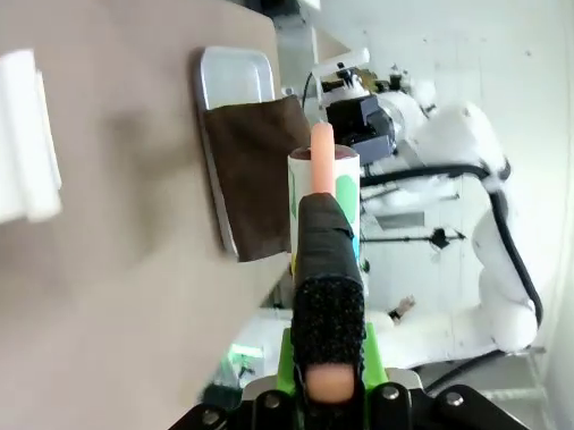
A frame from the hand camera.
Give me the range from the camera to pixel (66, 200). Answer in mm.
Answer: 359 millimetres
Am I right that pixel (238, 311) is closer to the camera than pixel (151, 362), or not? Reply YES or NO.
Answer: NO
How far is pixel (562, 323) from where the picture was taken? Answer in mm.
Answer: 3420 millimetres
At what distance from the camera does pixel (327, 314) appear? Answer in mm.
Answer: 103 millimetres
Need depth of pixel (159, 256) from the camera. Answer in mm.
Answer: 508 millimetres
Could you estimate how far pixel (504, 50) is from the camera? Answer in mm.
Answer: 3421 millimetres
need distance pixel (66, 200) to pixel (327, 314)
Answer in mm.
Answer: 343 millimetres
